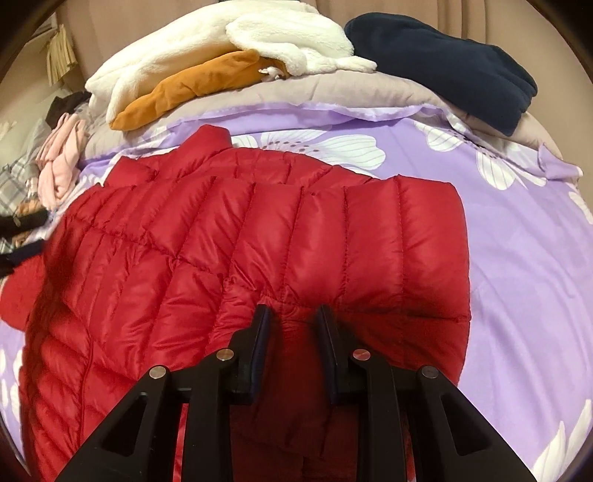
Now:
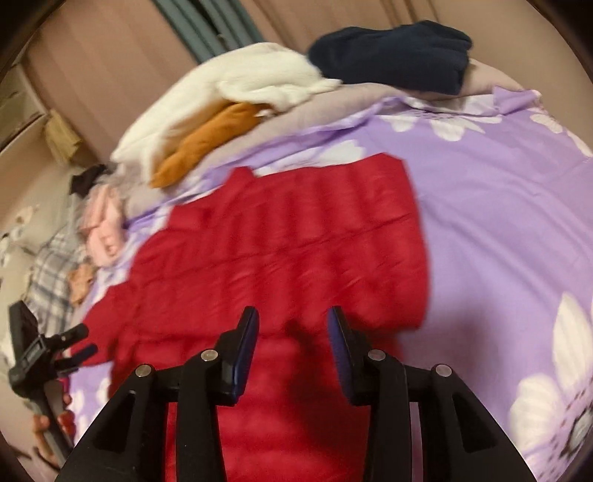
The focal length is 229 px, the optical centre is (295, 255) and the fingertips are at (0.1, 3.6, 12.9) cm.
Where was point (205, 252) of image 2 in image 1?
[135, 223]
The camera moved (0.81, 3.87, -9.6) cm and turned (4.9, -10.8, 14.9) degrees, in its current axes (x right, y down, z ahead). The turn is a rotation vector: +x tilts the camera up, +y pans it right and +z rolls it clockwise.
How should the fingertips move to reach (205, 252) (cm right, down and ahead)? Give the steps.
Match in image 1: (135, 223)
Lens distortion: too large to triangulate
Depth ≈ 29.1 cm
Right of the camera ≈ -12.2 cm
Down from the camera ≈ -0.4 cm
From the fingertips = (right, down, depth) − fingertips = (-12.2, -0.4, 29.1) − (0.1, 3.6, 12.9) = (-12.3, -4.0, 16.2) cm
Between the fingers? no
